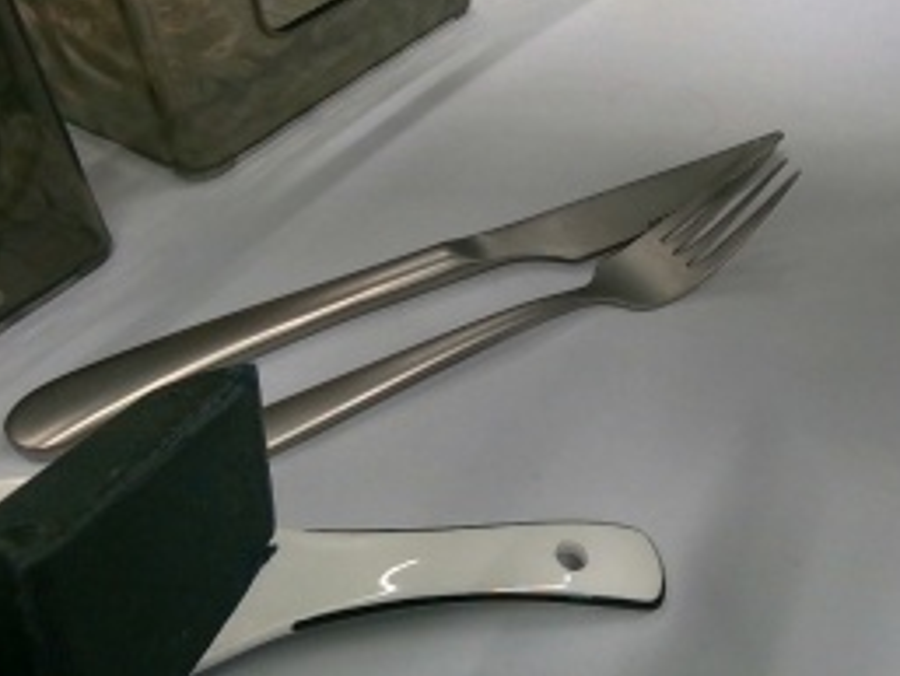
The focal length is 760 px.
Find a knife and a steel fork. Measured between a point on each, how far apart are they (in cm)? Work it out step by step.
Knife: pixel (579, 229), depth ≈ 21.9 cm
Steel fork: pixel (691, 243), depth ≈ 22.2 cm
Difference in the image plane ≈ 3.3 cm
Depth difference = 22.2 − 21.9 = 0.3 cm
Distance = √(difference in the image plane² + depth difference²) = √(3.3² + 0.3²) = 3.3 cm
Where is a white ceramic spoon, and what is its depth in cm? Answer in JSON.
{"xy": [334, 576], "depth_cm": 14.6}
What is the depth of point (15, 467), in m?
0.158
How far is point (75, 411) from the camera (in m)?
0.164
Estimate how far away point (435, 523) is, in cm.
15.6
